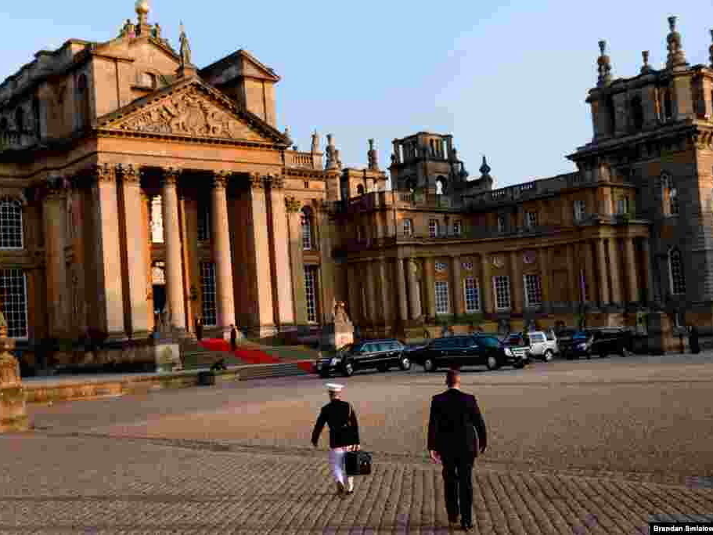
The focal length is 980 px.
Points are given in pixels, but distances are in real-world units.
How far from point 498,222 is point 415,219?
22.6ft

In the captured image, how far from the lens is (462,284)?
73.6m

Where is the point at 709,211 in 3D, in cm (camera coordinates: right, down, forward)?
(2401, -383, 6691)

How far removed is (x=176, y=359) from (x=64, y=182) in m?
12.4

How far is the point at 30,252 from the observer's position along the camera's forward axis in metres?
52.4

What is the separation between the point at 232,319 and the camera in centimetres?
5091

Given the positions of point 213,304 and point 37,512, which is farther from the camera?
point 213,304

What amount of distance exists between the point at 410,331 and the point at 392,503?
191 feet

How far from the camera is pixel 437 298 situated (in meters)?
72.9

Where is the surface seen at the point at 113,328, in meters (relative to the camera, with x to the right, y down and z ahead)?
(-11.94, 3.00, 47.99)

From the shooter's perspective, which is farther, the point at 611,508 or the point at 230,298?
the point at 230,298

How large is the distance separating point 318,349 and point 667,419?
32.5 m

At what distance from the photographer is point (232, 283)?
177 feet

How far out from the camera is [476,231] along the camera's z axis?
75.0m

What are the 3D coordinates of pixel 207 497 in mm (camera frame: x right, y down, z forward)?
(-1990, 3052, 13029)

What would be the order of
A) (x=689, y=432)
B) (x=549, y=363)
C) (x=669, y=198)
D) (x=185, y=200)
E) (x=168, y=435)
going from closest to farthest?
(x=689, y=432) < (x=168, y=435) < (x=549, y=363) < (x=185, y=200) < (x=669, y=198)

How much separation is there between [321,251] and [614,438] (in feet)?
156

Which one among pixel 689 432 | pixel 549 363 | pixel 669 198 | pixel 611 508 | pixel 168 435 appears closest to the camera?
pixel 611 508

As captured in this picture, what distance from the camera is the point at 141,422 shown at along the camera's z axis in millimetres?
24530

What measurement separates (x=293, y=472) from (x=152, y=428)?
871cm

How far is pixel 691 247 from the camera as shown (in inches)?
2644

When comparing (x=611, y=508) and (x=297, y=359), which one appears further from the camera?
(x=297, y=359)

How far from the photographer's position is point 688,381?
88.8 feet
